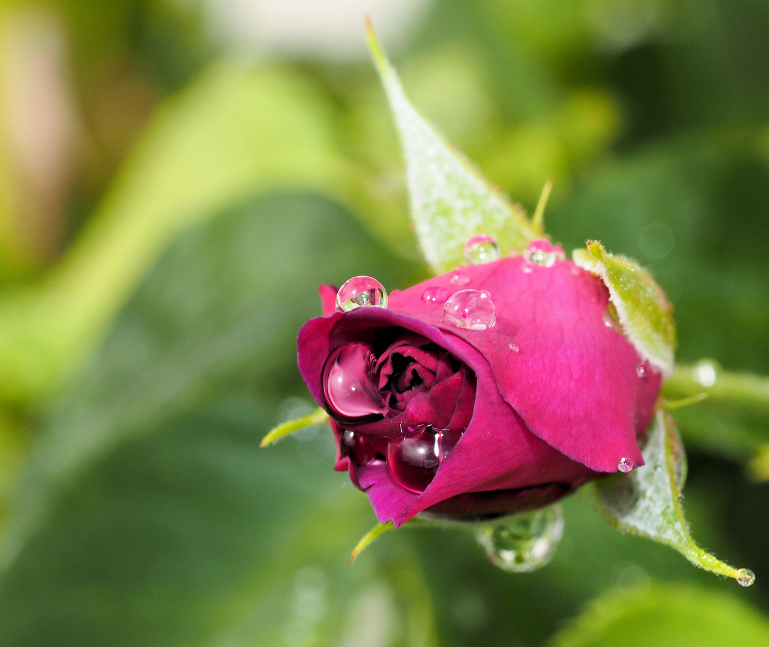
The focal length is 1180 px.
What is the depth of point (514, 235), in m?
0.104
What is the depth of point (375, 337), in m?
0.090
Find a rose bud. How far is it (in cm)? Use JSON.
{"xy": [479, 387], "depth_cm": 8.3}
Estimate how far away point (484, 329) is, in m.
0.086
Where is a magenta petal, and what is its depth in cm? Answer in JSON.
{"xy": [553, 356], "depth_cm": 8.9}
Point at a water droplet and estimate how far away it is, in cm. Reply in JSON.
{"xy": [524, 539], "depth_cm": 10.5}
